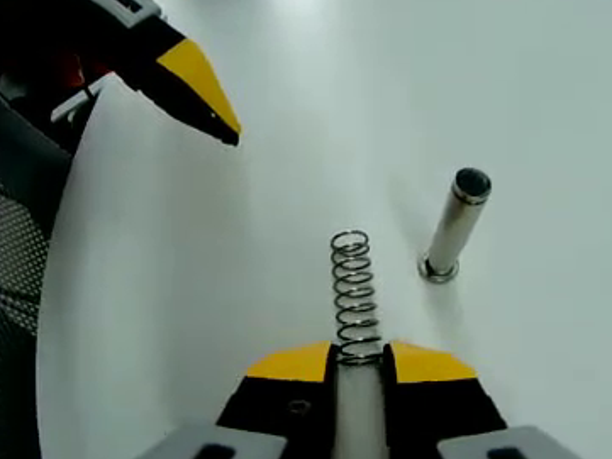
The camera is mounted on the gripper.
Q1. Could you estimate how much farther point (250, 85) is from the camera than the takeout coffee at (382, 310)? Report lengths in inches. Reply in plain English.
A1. This photo doesn't show any takeout coffee.

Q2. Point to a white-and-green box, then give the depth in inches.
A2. The camera can't see the white-and-green box from here.

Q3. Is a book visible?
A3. No

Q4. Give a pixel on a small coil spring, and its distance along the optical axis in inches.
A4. (353, 292), 5.7 inches

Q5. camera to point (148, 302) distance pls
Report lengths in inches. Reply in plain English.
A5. In camera coordinates, point (148, 302) has a depth of 6.0 inches.

